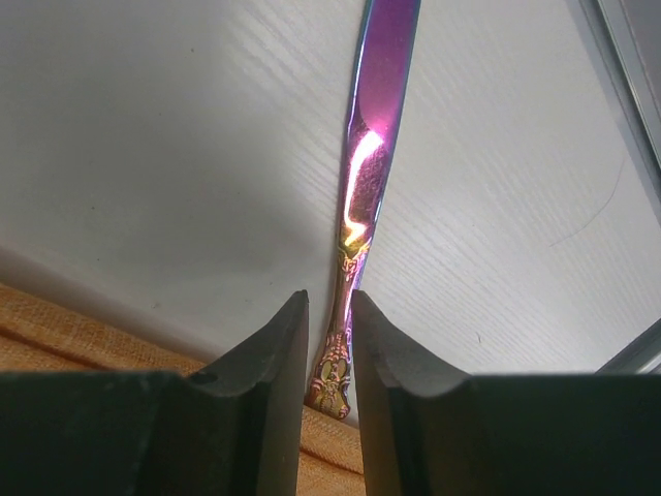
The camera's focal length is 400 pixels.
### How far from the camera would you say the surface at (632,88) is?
167 mm

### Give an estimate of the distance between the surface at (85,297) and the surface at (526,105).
179 mm

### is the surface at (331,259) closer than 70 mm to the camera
No

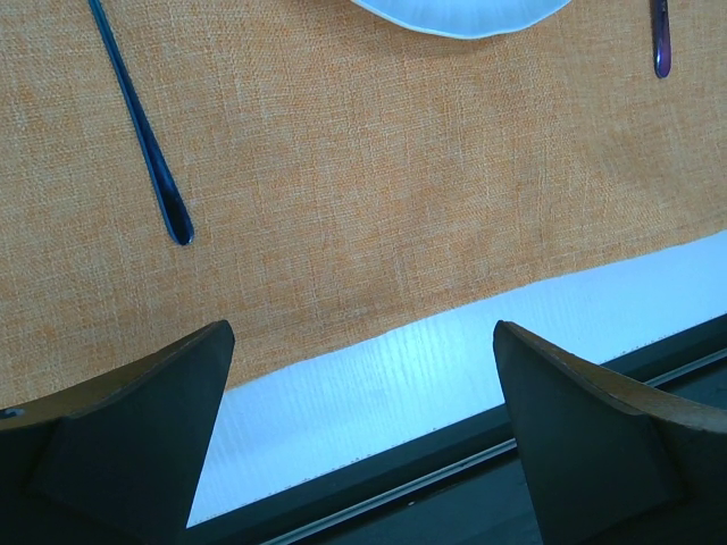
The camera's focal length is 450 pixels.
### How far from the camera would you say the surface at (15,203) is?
197 mm

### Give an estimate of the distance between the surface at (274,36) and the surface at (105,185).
109 mm

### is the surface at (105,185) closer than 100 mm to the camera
No

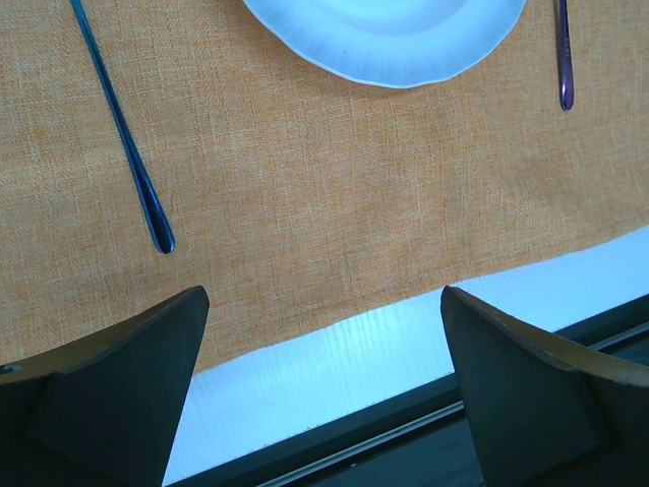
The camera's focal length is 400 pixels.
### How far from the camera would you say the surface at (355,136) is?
260 mm

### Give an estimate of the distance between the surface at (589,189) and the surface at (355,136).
194 mm

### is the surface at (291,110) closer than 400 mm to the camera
Yes

